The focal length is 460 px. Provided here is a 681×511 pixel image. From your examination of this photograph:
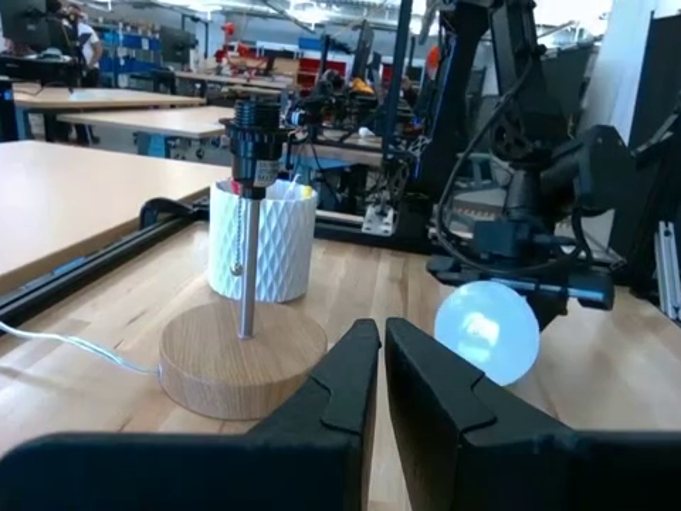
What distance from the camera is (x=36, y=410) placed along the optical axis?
0.328m

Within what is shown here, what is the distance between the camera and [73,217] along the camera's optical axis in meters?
0.788

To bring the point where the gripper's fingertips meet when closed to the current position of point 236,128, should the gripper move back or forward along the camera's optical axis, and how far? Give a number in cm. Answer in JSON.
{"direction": "forward", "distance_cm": 21.9}

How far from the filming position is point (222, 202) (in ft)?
1.596

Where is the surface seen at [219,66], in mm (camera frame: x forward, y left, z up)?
(4731, 1246, 1947)

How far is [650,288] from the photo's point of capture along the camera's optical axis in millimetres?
678

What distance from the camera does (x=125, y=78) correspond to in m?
4.368

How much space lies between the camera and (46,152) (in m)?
1.283

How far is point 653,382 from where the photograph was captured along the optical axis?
454mm

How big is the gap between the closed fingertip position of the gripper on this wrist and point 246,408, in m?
0.255

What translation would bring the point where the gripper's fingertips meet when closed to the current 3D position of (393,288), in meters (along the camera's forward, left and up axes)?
(0.492, -0.059, -0.024)

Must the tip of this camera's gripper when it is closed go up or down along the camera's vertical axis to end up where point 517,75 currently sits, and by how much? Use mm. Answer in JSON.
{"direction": "up", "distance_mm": 218}

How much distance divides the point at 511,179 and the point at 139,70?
15.772 ft

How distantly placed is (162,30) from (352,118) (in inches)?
118.83

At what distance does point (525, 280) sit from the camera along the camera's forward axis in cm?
42.1

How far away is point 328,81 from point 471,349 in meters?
2.182

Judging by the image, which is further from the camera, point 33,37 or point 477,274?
point 33,37

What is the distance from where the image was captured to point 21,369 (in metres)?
0.368

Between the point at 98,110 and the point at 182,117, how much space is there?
1.421ft

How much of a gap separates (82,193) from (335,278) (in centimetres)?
63.4

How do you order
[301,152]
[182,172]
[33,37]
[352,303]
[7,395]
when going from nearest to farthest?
[7,395], [352,303], [182,172], [301,152], [33,37]

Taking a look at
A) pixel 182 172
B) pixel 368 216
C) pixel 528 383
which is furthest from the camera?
pixel 182 172

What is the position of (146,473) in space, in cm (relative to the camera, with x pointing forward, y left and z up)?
(3.5, 1.5, -1.7)

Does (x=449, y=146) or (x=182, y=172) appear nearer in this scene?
(x=449, y=146)

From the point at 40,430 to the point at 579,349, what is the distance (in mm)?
504

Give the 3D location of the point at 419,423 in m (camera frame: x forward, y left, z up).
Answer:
(0.077, -0.013, -0.028)
